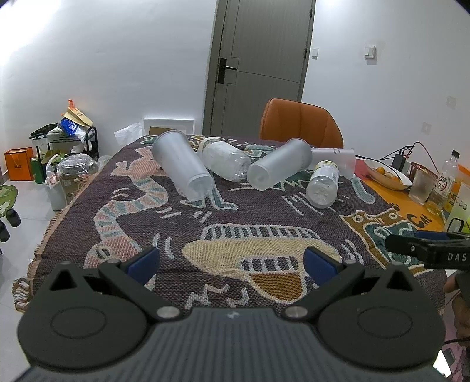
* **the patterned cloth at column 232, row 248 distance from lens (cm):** 27.8
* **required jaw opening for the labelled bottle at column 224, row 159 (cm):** 6.4
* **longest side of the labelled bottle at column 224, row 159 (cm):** 11.2
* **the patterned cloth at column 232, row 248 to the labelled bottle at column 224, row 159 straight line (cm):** 19.3
